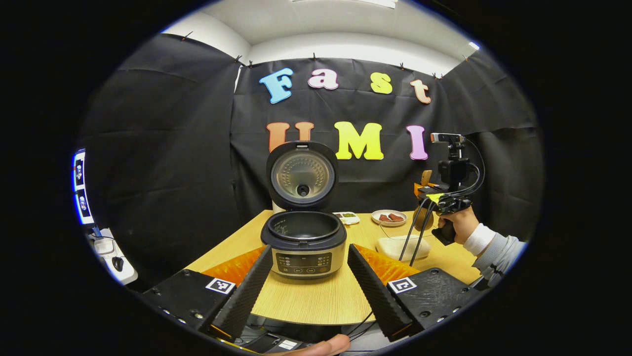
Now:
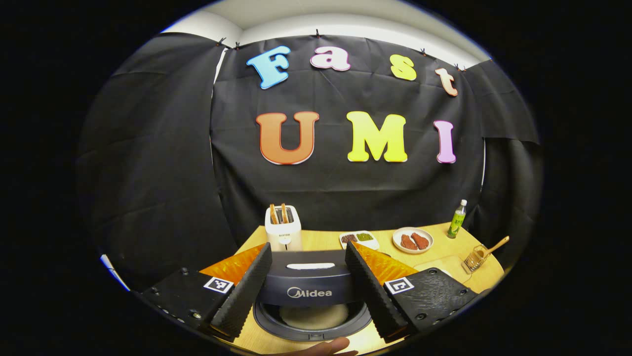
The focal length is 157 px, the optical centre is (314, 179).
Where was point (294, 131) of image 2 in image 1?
[294, 136]
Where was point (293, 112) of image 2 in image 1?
[294, 122]
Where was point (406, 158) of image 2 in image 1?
[383, 156]
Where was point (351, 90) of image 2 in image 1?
[338, 105]
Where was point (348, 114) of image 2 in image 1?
[336, 124]
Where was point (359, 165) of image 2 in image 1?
[344, 162]
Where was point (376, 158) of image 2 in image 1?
[357, 157]
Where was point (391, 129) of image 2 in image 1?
[370, 134]
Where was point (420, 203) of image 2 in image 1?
[399, 194]
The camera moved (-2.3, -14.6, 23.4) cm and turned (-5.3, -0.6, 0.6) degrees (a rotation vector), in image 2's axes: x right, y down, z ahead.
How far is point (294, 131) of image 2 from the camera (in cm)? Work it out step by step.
Match in image 1: (294, 136)
Lens distortion: too large to triangulate
Depth ≈ 75.0 cm
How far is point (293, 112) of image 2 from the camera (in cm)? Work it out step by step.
Match in image 1: (294, 122)
Lens distortion: too large to triangulate
Depth ≈ 73.1 cm
